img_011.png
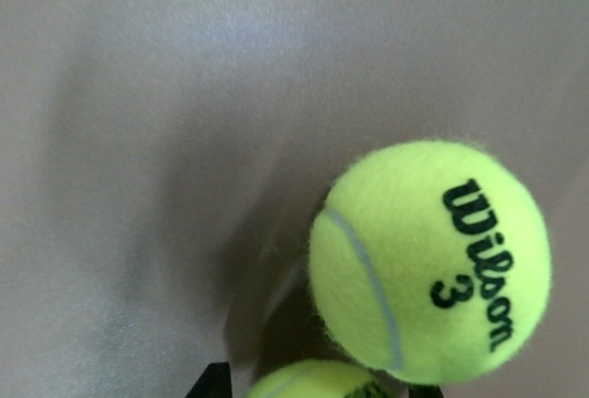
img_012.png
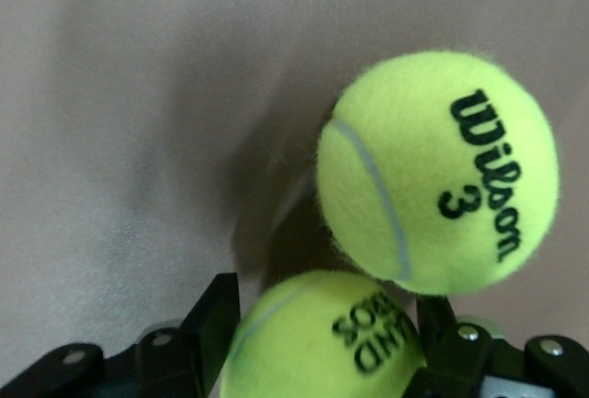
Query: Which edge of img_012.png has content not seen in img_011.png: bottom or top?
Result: Bottom
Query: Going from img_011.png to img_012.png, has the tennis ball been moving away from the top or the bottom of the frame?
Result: The bottom
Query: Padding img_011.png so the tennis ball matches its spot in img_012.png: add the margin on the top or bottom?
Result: Bottom
